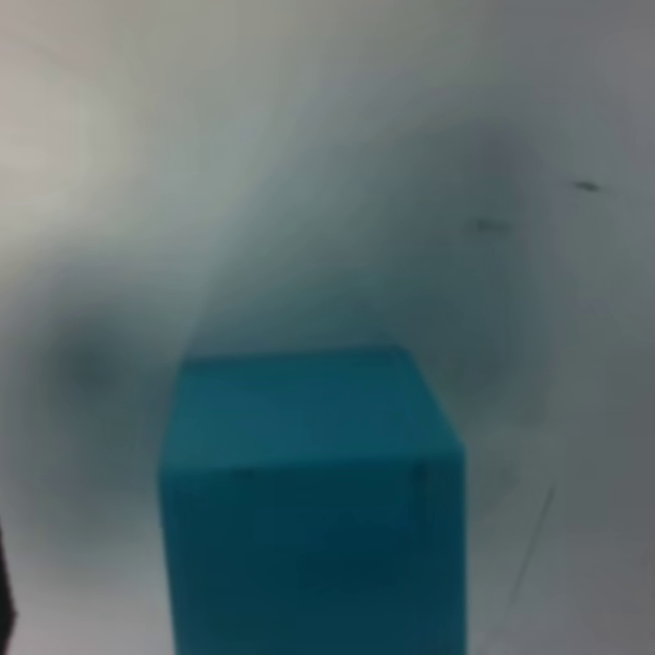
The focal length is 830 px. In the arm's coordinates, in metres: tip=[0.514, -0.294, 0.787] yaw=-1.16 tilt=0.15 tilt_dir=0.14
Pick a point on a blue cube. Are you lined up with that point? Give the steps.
Blue cube: pixel (311, 481)
Going straight down, the gripper lands at: (317, 535)
Gap right in the image ≈ -0.002 m
Gap up in the image ≈ 0.014 m
Image right, in the arm's axes = (cos(yaw), sin(yaw)) = (cos(-1.16), sin(-1.16)) = (0.399, -0.917)
Image up, in the arm's axes = (-sin(yaw), cos(yaw)) = (0.917, 0.399)
Move = gap right × image right + gap up × image up = -0.002 × (0.399, -0.917) + 0.014 × (0.917, 0.399) = (0.012, 0.007) m
Target = tip + move = (0.514, -0.294) + (0.012, 0.007) = (0.526, -0.287) m
Distance to move = √(0.012² + 0.007²) = 0.014 m
Lined up (within 0.02 m)? 0.014 < 0.02, so yes
